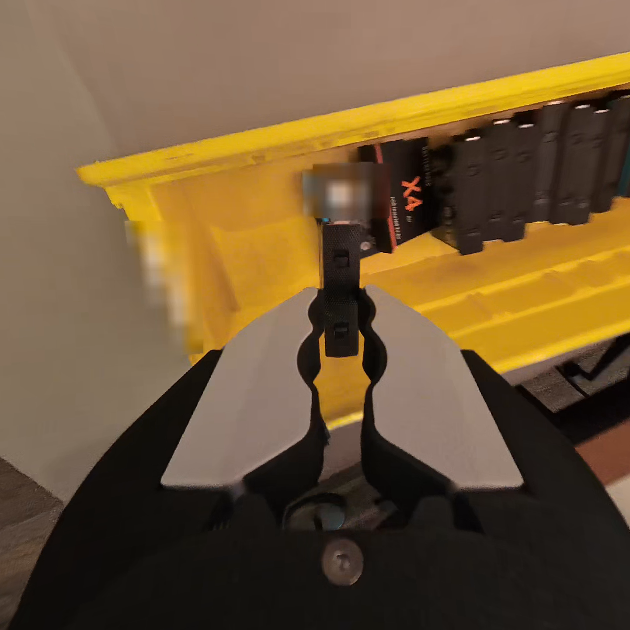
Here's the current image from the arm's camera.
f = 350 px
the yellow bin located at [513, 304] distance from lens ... 17 centimeters
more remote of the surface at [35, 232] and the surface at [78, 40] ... the surface at [35, 232]
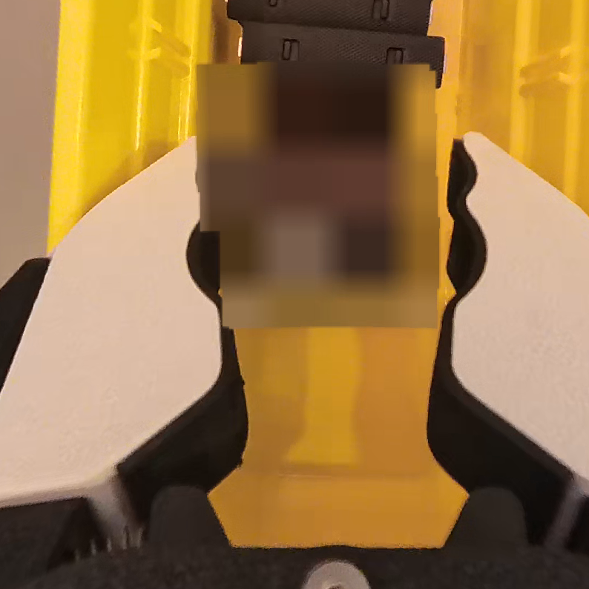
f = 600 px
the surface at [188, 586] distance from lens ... 6 centimeters
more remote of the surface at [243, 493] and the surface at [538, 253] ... the surface at [243, 493]
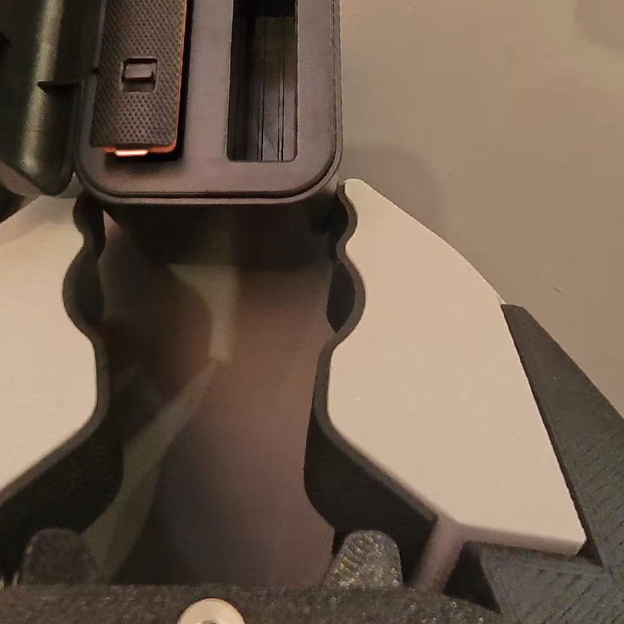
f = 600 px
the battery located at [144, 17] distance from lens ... 10 centimeters
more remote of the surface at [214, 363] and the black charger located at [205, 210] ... the surface at [214, 363]
